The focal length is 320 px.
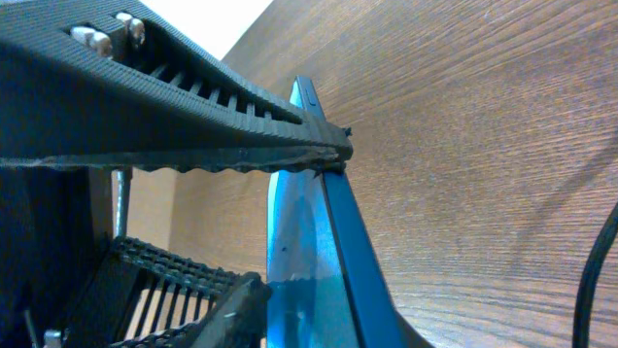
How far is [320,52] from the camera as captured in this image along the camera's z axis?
1.204 feet

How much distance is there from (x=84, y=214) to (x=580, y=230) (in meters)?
0.217

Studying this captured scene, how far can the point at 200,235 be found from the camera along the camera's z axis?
1.965 feet

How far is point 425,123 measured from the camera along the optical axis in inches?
9.24

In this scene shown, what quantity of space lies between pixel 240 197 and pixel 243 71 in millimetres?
232

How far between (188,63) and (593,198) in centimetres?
18.6

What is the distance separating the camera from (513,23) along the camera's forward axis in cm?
19.4

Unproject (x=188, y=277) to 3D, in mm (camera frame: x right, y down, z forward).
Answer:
(-52, 45, 136)

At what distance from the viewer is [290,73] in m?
0.419

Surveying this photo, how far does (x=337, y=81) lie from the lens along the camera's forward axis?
12.99 inches

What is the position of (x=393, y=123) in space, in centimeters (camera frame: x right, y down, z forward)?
(6.9, -4.1, 25.9)

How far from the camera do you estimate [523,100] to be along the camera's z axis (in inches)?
7.19

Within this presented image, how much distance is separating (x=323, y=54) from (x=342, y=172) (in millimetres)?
302

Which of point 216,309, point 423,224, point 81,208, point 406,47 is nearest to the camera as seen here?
point 216,309

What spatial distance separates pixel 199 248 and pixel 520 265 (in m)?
0.538

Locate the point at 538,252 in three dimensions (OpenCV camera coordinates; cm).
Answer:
(12.0, 4.1, 16.5)

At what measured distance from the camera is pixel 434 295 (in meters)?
0.206

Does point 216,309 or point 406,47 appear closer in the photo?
point 216,309

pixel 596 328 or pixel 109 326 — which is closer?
pixel 109 326

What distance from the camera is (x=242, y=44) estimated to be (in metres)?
0.585

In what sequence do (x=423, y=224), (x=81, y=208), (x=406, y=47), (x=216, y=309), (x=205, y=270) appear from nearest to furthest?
(x=216, y=309)
(x=81, y=208)
(x=205, y=270)
(x=423, y=224)
(x=406, y=47)

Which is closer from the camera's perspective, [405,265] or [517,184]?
[517,184]

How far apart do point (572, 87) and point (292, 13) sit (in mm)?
365
